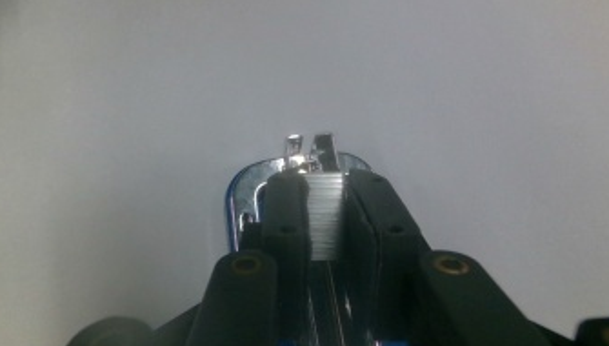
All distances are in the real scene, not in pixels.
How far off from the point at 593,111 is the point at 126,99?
0.204 meters

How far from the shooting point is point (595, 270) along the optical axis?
15.2 centimetres

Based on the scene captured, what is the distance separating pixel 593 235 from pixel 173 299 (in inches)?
6.35

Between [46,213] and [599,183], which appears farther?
[599,183]

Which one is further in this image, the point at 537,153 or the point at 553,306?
the point at 537,153

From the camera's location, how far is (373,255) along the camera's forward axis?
0.074m

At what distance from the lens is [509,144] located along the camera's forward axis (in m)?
0.170

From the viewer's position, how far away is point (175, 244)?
14.4 centimetres

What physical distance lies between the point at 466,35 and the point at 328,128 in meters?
0.085

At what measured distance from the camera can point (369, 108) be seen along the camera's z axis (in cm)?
17.2

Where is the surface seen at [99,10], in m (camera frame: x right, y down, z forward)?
(-0.097, -0.077, 0.182)

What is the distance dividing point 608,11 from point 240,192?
206 mm

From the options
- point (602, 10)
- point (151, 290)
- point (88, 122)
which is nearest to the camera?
point (151, 290)

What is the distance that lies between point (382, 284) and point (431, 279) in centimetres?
1.2

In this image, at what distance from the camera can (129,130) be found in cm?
16.0

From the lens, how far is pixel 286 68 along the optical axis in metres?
0.177

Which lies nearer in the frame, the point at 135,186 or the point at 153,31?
the point at 135,186

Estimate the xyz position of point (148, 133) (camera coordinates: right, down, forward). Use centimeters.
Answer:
(-6.4, -1.6, 16.0)

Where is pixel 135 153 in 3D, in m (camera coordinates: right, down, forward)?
(-0.068, -0.008, 0.156)

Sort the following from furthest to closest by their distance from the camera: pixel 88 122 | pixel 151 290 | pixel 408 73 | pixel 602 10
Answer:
1. pixel 602 10
2. pixel 408 73
3. pixel 88 122
4. pixel 151 290

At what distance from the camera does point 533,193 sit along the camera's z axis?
0.162 meters

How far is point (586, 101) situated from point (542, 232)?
0.069m

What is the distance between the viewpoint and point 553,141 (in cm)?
17.2
